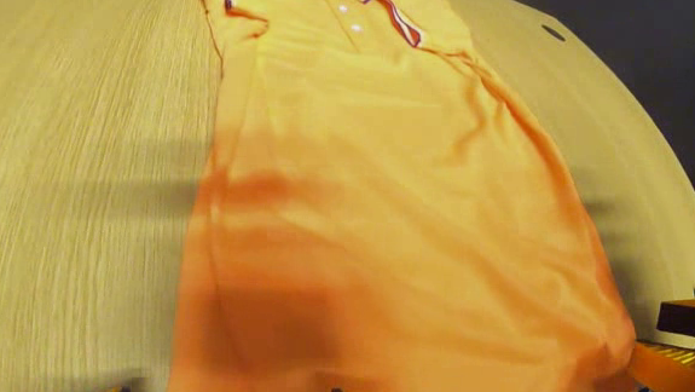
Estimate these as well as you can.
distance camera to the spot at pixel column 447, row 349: 184 millimeters
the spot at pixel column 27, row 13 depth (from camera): 302 millimeters
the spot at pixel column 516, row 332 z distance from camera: 202 millimeters
